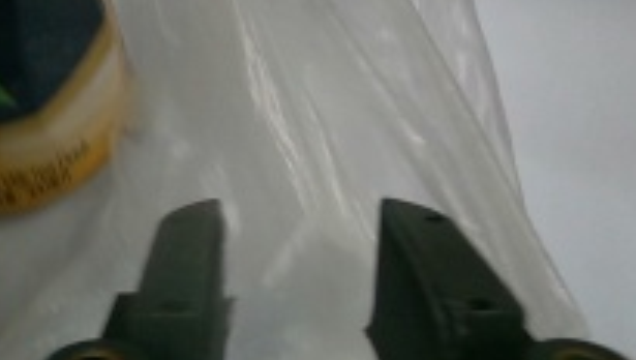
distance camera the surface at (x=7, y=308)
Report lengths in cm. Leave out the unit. 13.1
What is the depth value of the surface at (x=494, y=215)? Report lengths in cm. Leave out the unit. 16.7
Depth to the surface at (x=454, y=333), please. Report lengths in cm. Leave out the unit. 7.5
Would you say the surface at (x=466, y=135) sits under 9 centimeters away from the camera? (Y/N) N
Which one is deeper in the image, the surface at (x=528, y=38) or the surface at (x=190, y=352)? surface at (x=528, y=38)
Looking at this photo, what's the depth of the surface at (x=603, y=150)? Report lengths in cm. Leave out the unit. 18.2
